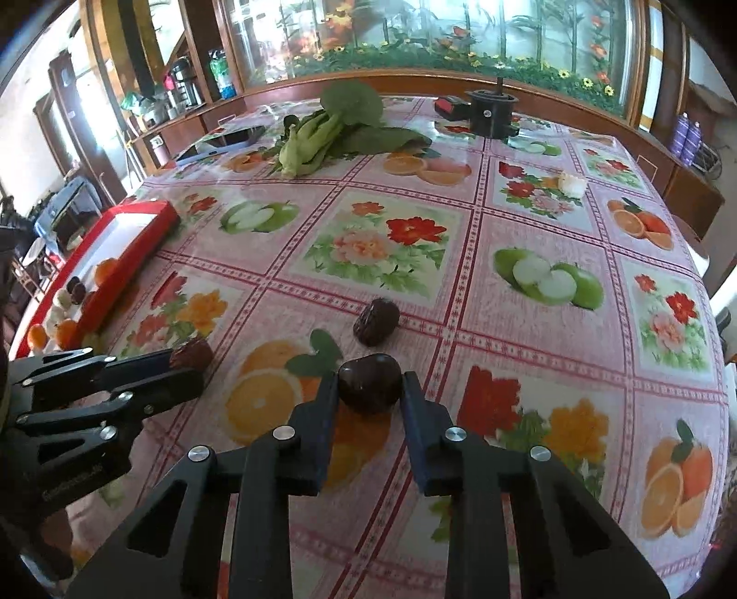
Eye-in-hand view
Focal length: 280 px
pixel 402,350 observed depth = 144 millimetres
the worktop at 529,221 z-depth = 194 millimetres
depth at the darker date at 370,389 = 111 millimetres
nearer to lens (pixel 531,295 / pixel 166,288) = Pixel 531,295
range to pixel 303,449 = 73 millimetres
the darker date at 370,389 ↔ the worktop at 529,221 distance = 185 millimetres
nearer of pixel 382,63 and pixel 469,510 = Pixel 469,510
